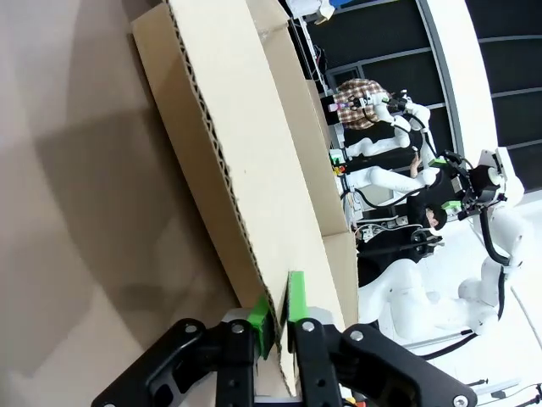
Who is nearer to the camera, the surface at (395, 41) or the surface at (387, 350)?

The surface at (387, 350)

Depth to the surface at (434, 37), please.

336 centimeters

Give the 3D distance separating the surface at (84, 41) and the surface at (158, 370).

21 centimeters

